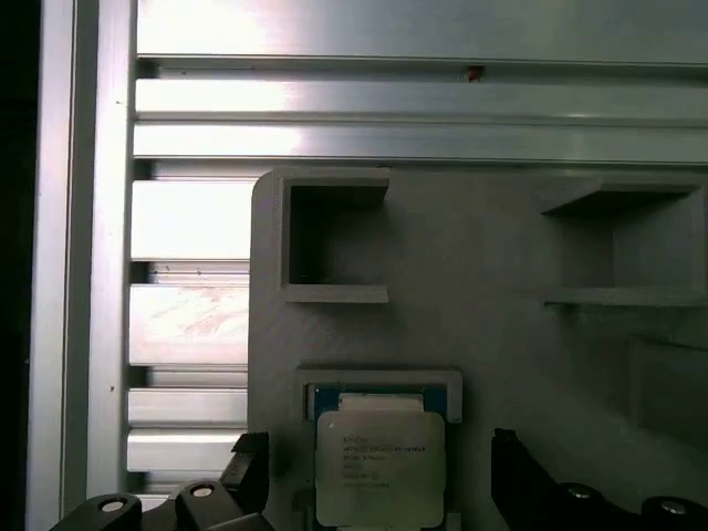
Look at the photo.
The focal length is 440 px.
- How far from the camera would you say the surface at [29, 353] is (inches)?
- Roughly 6.7 inches from the viewpoint.
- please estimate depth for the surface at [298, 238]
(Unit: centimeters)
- Depth: 14.0 centimeters.
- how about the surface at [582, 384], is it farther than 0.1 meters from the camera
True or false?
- True
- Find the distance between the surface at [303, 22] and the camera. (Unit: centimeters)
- The surface at [303, 22] sits about 17.2 centimeters away.
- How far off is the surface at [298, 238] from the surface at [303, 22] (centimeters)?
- Best guess: 9.3 centimeters.
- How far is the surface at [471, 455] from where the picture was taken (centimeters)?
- Approximately 16.0 centimeters.
